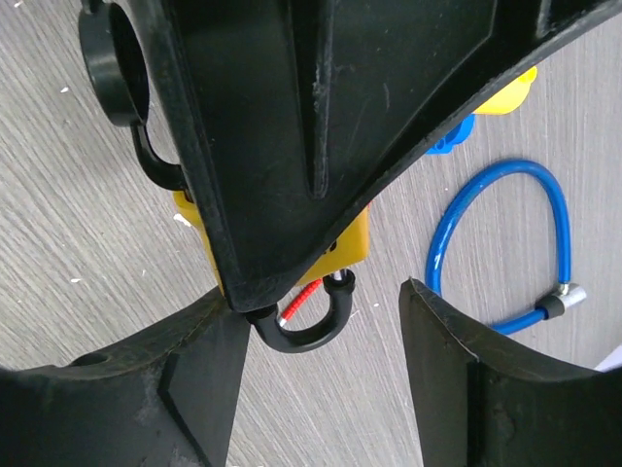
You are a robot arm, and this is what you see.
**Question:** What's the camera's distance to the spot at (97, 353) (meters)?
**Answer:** It's 0.081 m away.

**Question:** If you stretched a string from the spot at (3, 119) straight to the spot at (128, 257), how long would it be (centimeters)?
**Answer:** Roughly 8.5 cm.

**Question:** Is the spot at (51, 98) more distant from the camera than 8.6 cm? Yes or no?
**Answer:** yes

